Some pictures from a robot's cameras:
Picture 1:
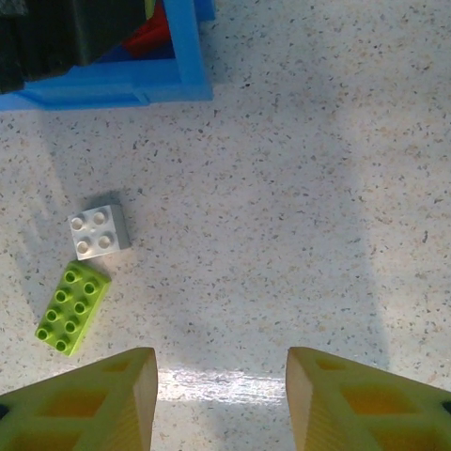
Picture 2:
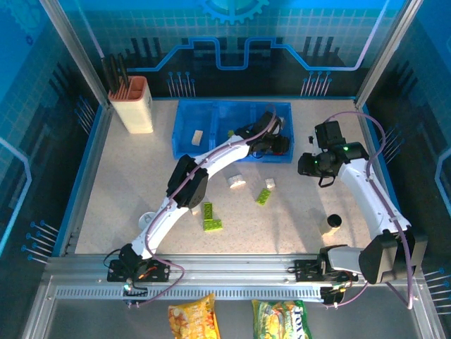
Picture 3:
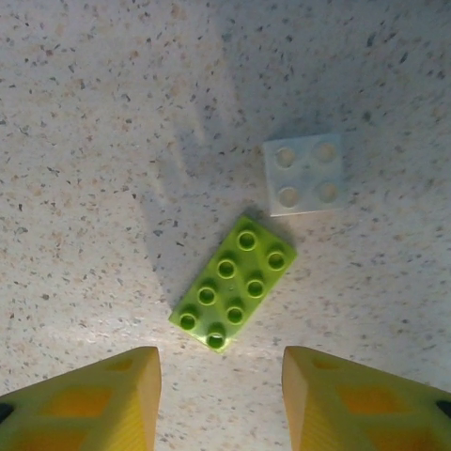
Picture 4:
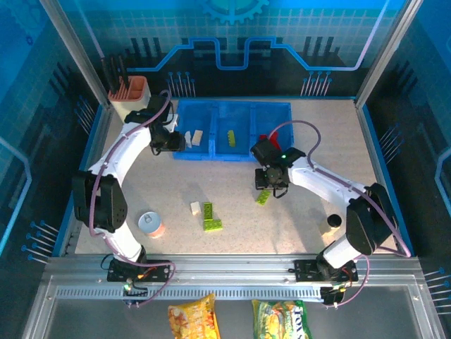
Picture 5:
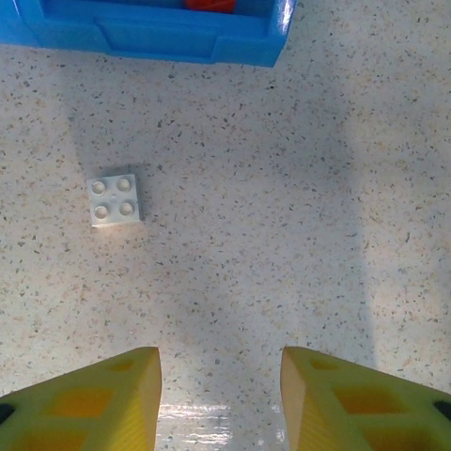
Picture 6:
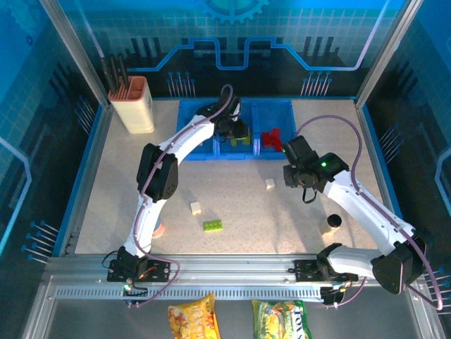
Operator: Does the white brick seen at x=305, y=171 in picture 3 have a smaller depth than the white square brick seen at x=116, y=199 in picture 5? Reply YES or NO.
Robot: YES
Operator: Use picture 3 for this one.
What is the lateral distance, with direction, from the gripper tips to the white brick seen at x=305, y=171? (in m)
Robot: right by 0.035
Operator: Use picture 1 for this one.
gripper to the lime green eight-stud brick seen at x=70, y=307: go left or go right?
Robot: left
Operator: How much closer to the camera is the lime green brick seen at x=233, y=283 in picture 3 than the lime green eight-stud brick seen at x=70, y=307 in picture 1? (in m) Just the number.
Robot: 0.089
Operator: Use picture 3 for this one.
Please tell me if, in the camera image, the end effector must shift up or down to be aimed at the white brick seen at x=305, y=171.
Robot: up
